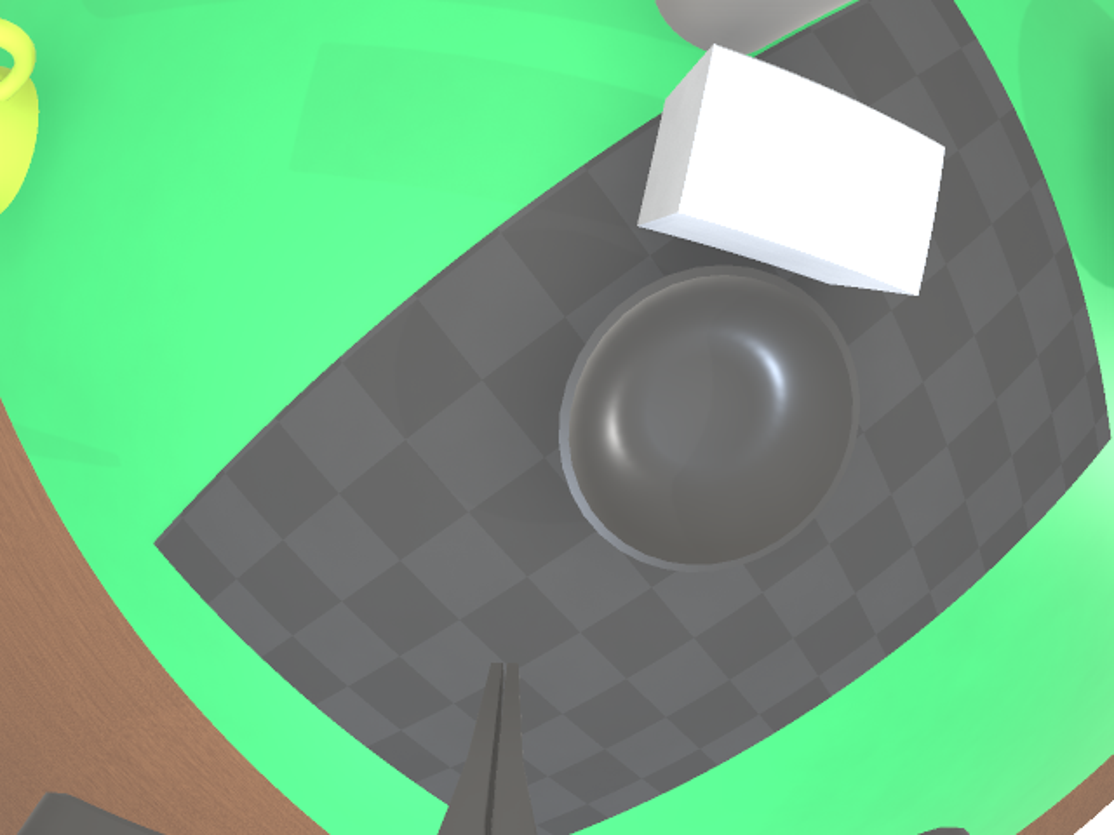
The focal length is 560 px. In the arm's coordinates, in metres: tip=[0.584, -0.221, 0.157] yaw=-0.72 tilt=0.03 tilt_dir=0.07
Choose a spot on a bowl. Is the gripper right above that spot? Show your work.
Bowl: at (709, 418)
Spot straight below the gripper: (513, 528)
Gap right in the image ≈ 0.069 m
Gap up in the image ≈ 0.043 m
Image right, in the arm's axes = (cos(yaw), sin(yaw)) = (cos(-0.72), sin(-0.72)) = (0.752, -0.659)
Image up, in the arm's axes = (-sin(yaw), cos(yaw)) = (0.659, 0.752)
Move = gap right · image right + gap up · image up = 0.069 · (0.752, -0.659) + 0.043 · (0.659, 0.752) = (0.080, -0.013) m
Target = tip + move = (0.584, -0.221) + (0.080, -0.013) = (0.664, -0.234) m
Length of the move = √(0.080² + (-0.013)²) = 0.081 m
Lined up (within 0.02 m)? 0.081 ≥ 0.02, so no
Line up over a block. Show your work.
Block: at (792, 176)
Spot straight below the gripper: (513, 528)
Gap right in the image ≈ 0.071 m
Gap up in the image ≈ 0.121 m
Image right, in the arm's axes = (cos(yaw), sin(yaw)) = (cos(-0.72), sin(-0.72)) = (0.752, -0.659)
Image up, in the arm's axes = (-sin(yaw), cos(yaw)) = (0.659, 0.752)
Move = gap right · image right + gap up · image up = 0.071 · (0.752, -0.659) + 0.121 · (0.659, 0.752) = (0.133, 0.044) m
Target = tip + move = (0.584, -0.221) + (0.133, 0.044) = (0.717, -0.177) m
Length of the move = √(0.133² + 0.044²) = 0.140 m
Lined up to begin with (within 0.02 m)? 0.140 ≥ 0.02, so no
